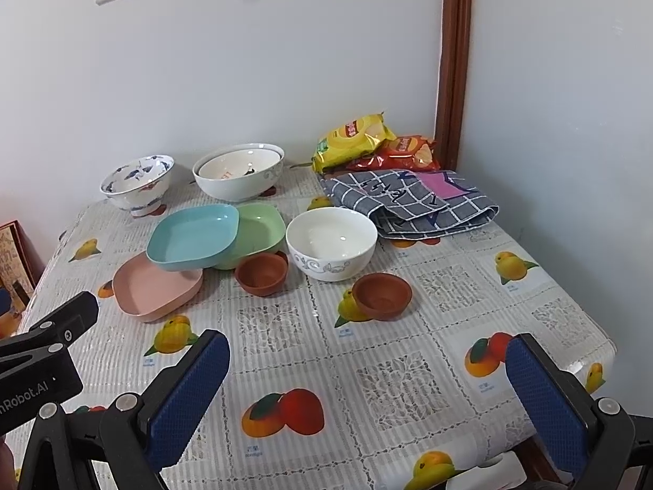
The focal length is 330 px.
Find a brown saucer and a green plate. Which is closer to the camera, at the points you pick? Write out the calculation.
Brown saucer: at (380, 295), depth: about 40.8 cm
Green plate: at (260, 223), depth: about 54.6 cm
Comparison: 40.8 < 54.6
Closer to the camera: brown saucer
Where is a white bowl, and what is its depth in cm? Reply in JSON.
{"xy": [330, 242], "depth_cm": 47.8}
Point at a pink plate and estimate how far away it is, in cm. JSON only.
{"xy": [148, 292], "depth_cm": 39.5}
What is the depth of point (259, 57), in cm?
61.4
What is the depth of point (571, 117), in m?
0.475
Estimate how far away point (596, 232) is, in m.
0.479
